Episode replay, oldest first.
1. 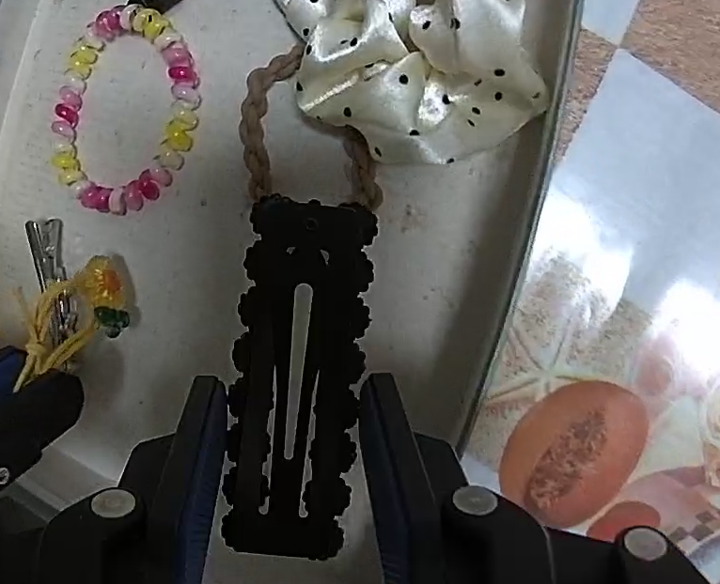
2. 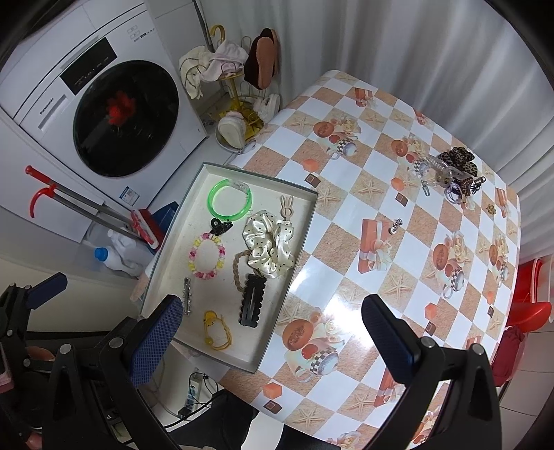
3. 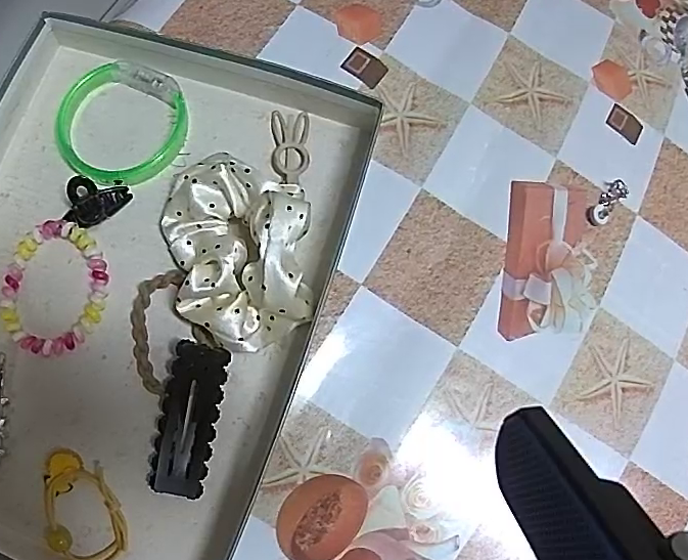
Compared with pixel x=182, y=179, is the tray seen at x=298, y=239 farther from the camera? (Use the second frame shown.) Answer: no
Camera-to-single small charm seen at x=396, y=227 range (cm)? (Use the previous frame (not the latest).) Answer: 33.4 cm
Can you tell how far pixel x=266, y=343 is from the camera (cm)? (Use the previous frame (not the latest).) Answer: 29.1 cm
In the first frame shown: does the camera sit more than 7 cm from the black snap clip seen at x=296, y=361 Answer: yes
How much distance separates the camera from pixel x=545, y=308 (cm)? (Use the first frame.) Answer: 16.8 cm
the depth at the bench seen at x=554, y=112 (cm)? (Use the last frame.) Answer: 37.9 cm
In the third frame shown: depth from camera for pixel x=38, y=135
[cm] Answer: 33.7 cm
